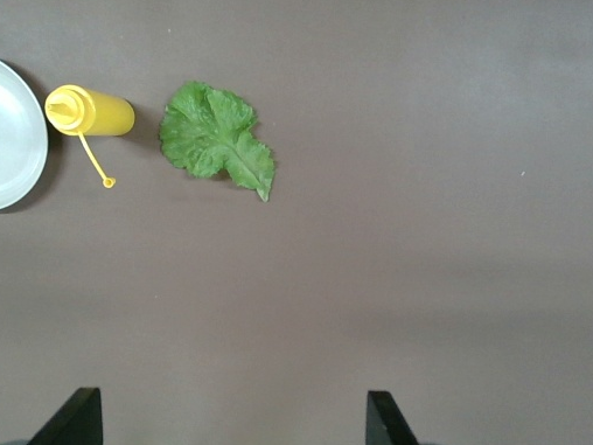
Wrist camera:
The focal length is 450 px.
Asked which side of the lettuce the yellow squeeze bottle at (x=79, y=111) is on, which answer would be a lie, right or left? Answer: right
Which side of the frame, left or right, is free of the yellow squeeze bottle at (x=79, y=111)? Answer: right
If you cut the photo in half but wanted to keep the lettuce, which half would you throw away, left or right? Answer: right
